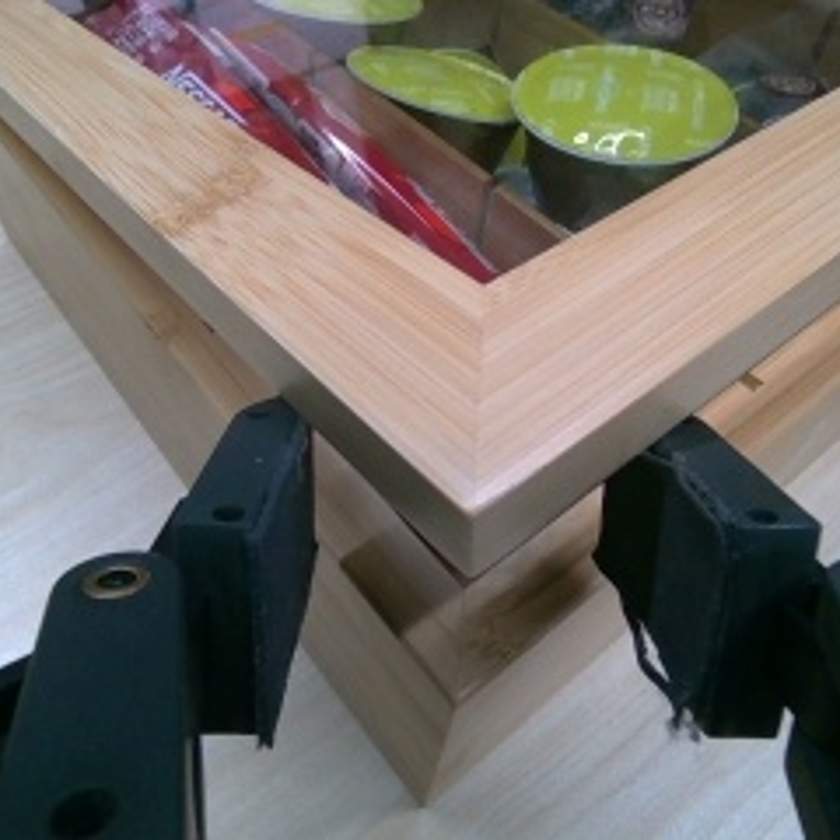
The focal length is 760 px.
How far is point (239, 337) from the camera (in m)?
0.098
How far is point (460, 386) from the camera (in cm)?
8.3
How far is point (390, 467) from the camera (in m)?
0.081
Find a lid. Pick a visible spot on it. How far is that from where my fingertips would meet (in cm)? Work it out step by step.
Where the fingertips would meet: pixel (464, 470), depth ≈ 11.4 cm
Lid: pixel (628, 106), depth ≈ 17.7 cm
Forward = object depth - fingertip depth = 17.7 - 11.4 = 6.3 cm
Right of the fingertips ≈ 4.4 cm
Down from the fingertips ≈ -8.1 cm
Distance = √(forward² + right² + down²) = √(6.3² + 4.4² + (-8.1)²) = 11.2 cm
